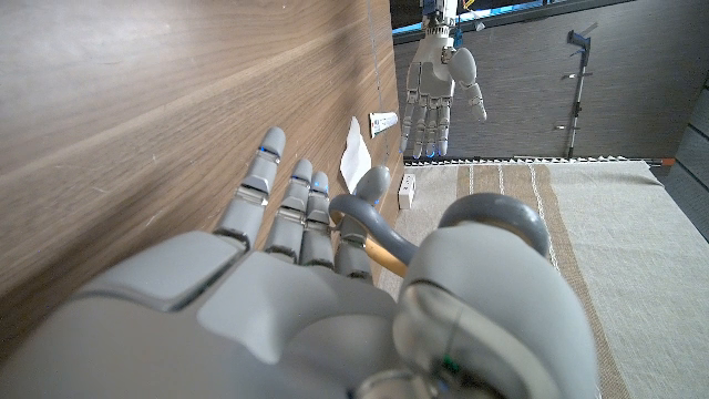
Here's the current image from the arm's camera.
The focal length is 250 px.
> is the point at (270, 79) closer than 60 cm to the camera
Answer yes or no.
Yes
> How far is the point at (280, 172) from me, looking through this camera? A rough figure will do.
34 cm
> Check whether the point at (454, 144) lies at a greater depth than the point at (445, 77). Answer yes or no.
Yes
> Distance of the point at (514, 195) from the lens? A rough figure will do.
90 cm
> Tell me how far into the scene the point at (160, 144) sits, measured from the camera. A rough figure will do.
20 cm
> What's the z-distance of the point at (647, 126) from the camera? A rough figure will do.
147 cm
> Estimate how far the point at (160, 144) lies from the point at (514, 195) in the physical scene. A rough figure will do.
101 cm
